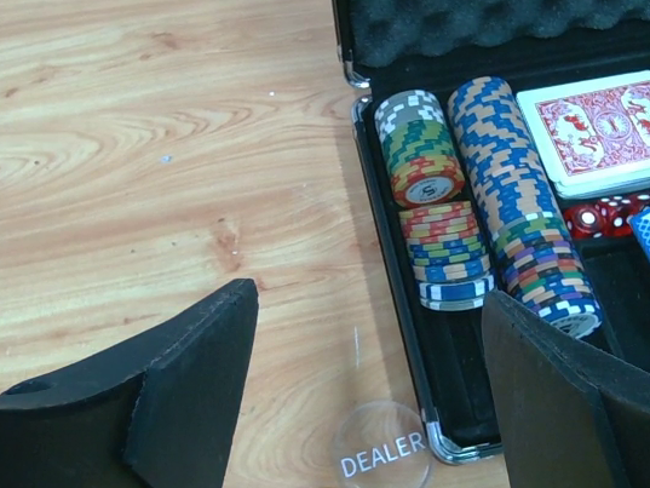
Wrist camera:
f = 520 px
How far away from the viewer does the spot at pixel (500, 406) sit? About 125 mm.
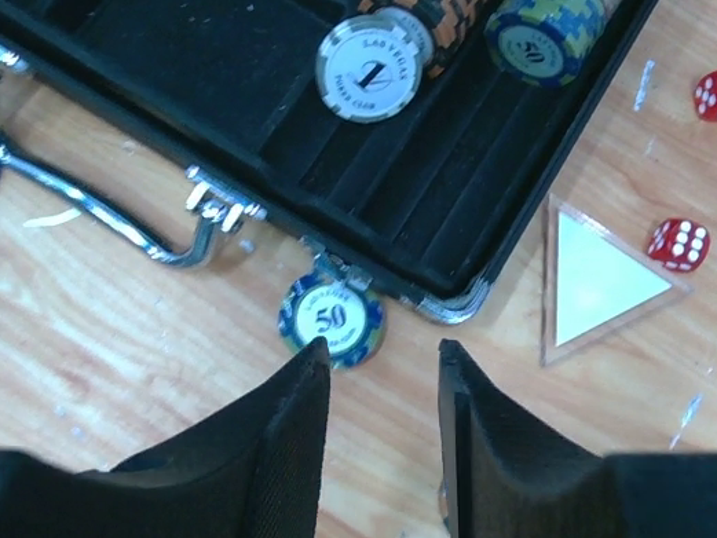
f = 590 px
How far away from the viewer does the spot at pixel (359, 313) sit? About 230 mm.
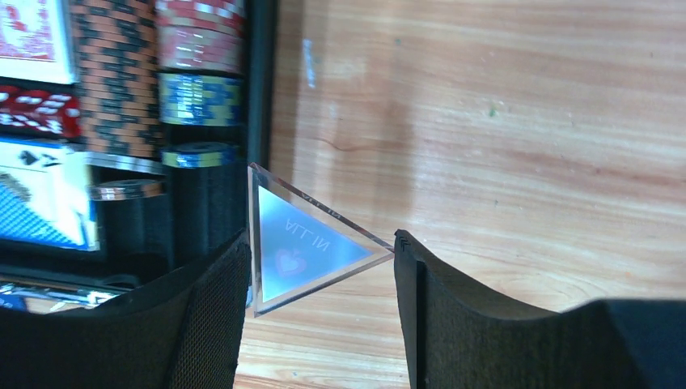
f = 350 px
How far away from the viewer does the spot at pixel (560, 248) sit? About 215 mm.
